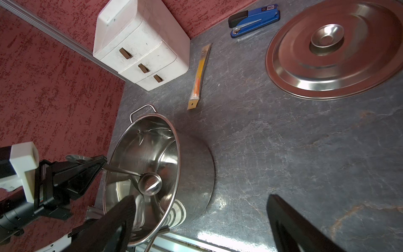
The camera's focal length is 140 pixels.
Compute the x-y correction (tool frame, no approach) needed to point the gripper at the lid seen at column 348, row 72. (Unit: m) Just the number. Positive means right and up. (0.309, 0.047)
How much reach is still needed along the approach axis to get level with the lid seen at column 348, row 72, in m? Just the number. 0.246
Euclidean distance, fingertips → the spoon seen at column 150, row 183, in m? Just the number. 0.386
